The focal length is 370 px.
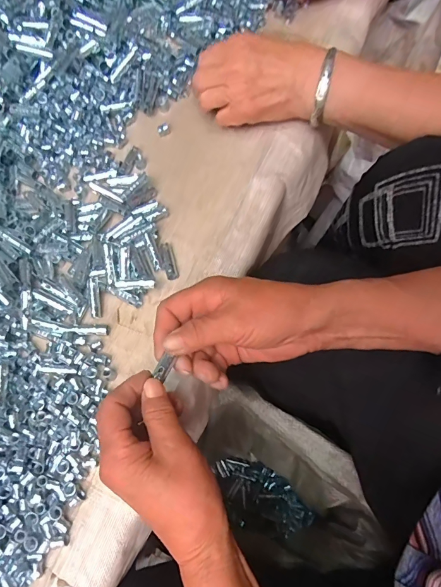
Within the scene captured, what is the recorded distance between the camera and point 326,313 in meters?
0.28

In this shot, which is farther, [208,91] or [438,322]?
[208,91]

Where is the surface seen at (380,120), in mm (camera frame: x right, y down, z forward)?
(145, -154, 409)

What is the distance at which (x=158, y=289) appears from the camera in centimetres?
37.3

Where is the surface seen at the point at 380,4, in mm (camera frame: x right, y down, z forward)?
(184, -338, 554)

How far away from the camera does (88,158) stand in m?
0.45

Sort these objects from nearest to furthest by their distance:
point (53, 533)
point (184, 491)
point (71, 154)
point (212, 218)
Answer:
point (184, 491) < point (53, 533) < point (212, 218) < point (71, 154)

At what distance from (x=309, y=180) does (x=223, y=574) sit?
0.39 m

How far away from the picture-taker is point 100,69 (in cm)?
47.2

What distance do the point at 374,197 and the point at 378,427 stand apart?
0.706 feet

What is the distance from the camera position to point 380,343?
30.1 centimetres

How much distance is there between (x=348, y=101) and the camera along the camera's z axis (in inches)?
16.34

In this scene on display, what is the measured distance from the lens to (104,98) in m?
0.47

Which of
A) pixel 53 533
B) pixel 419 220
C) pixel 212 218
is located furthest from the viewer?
pixel 212 218

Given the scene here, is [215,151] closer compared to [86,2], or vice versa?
[215,151]

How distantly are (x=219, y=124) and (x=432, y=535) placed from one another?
451mm

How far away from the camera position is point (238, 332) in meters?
0.27

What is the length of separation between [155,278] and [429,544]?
33.5 cm

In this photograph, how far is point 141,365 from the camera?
33.5cm

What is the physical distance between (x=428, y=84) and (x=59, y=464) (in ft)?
1.55

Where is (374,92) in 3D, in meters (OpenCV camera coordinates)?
(0.136, -0.177, 0.405)

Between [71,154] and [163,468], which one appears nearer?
[163,468]

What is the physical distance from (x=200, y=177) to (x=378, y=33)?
0.45 metres
